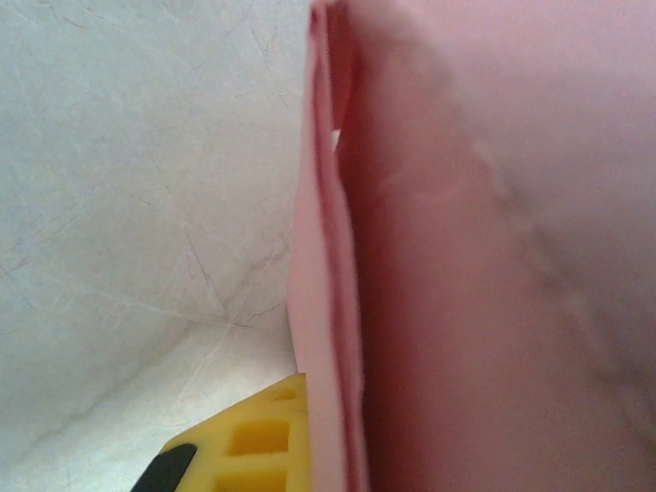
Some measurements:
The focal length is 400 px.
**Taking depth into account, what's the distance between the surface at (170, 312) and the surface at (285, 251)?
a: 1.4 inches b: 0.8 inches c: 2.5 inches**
a

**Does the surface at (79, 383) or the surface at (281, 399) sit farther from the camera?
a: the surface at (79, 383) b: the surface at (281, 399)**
a

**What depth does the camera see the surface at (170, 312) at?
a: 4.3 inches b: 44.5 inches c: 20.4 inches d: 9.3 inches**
a

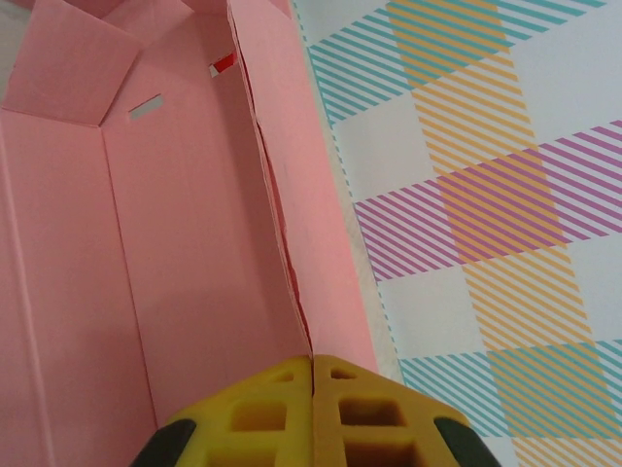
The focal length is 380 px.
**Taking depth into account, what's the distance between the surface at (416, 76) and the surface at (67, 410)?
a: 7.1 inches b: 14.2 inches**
b

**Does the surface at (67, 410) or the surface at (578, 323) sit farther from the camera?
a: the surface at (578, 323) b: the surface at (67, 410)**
a

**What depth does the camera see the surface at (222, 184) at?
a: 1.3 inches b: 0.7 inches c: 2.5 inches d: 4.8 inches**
d

